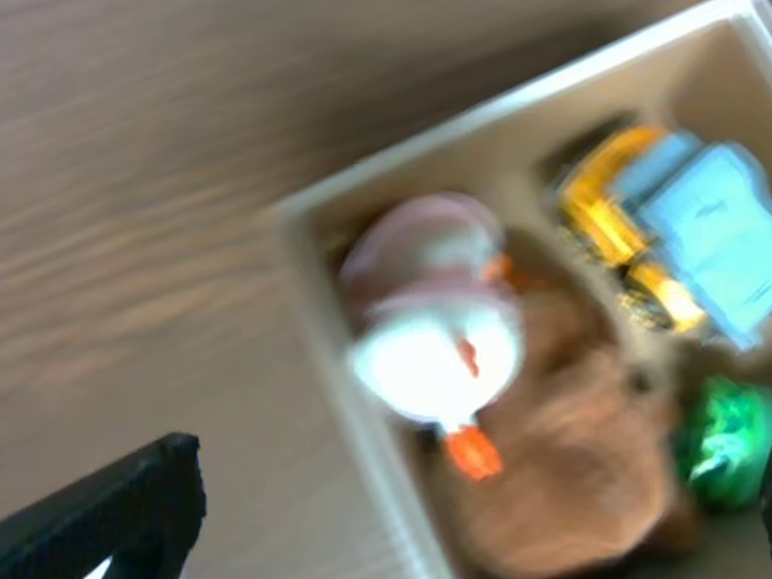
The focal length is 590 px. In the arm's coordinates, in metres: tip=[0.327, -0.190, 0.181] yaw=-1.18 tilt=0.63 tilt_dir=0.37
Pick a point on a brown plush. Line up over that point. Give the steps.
Brown plush: pixel (579, 500)
Going straight down, the gripper lands at: (465, 413)
Error right in the picture ≈ 0.041 m
Error up in the picture ≈ -0.031 m
Picture right, in the arm's axes = (cos(yaw), sin(yaw)) = (cos(-1.18), sin(-1.18)) = (0.381, -0.925)
Picture up, in the arm's axes = (-sin(yaw), cos(yaw)) = (0.925, 0.381)
Move = error right · picture right + error up · picture up = 0.041 · (0.381, -0.925) + (-0.031) · (0.925, 0.381) = (-0.013, -0.050) m
Target = tip + move = (0.327, -0.190) + (-0.013, -0.050) = (0.314, -0.240) m
Length of the move = √((-0.013)² + (-0.050)²) = 0.052 m
Already lined up (within 0.02 m)? 0.052 ≥ 0.02, so no
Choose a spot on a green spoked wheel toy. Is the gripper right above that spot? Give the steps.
Green spoked wheel toy: pixel (727, 437)
Going straight down, the gripper lands at: (465, 413)
Error right in the picture ≈ 0.115 m
Error up in the picture ≈ -0.014 m
Picture right, in the arm's axes = (cos(yaw), sin(yaw)) = (cos(-1.18), sin(-1.18)) = (0.381, -0.925)
Picture up, in the arm's axes = (-sin(yaw), cos(yaw)) = (0.925, 0.381)
Move = error right · picture right + error up · picture up = 0.115 · (0.381, -0.925) + (-0.014) · (0.925, 0.381) = (0.031, -0.112) m
Target = tip + move = (0.327, -0.190) + (0.031, -0.112) = (0.358, -0.302) m
Length of the move = √(0.031² + (-0.112)²) = 0.116 m
Lined up (within 0.02 m)? 0.116 ≥ 0.02, so no
